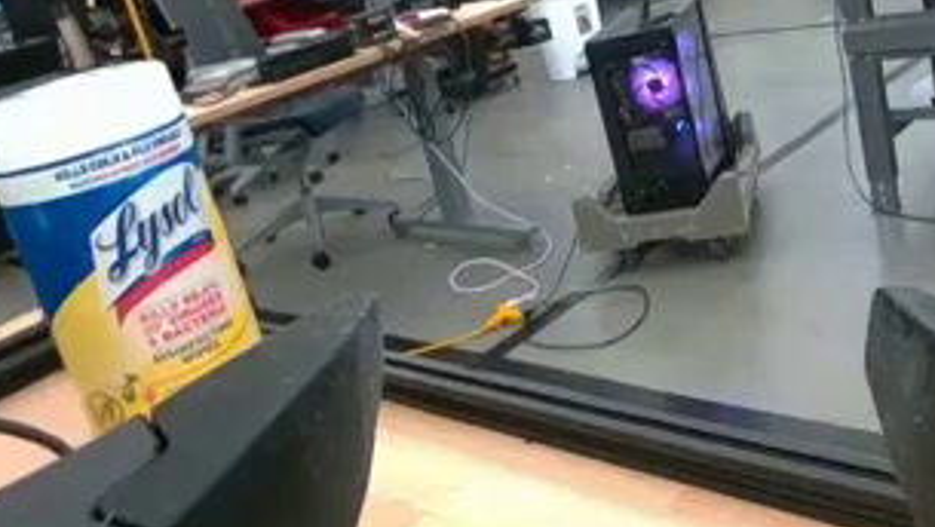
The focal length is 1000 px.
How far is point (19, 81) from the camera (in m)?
2.184
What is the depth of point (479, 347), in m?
2.460
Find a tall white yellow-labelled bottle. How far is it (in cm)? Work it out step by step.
Position in the image: (87, 148)
Edges: (31, 272), (212, 203)
Size in the image = √((212 - 31)² + (272 - 203)²) = 194 px
True size ≈ 9.7 cm
Distance = focal length · true size / size in the image = 1000 · 9.7 / 194 = 50.0 cm
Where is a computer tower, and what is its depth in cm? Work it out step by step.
Position in the image: (654, 72)
Edges: (643, 25), (685, 207)
Size in the image = √((685 - 643)² + (207 - 25)²) = 187 px
True size ≈ 48.6 cm
Distance = focal length · true size / size in the image = 1000 · 48.6 / 187 = 259.9 cm
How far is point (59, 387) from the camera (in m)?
0.690
